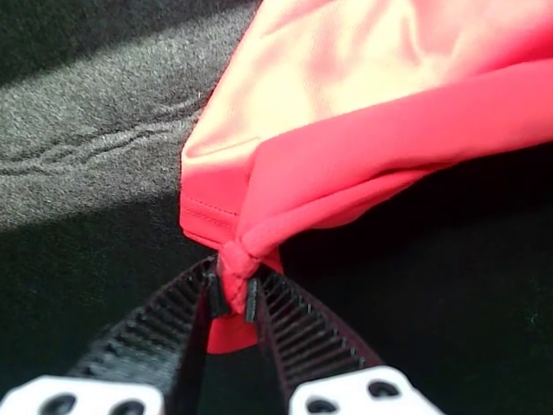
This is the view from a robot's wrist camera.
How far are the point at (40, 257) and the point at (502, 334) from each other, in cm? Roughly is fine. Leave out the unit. 25
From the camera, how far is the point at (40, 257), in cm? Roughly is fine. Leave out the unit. 22
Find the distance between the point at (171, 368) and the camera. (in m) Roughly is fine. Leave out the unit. 0.08
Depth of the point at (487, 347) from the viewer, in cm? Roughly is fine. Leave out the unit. 21
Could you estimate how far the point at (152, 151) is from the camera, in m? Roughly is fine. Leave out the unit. 0.21
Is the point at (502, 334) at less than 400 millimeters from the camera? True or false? True
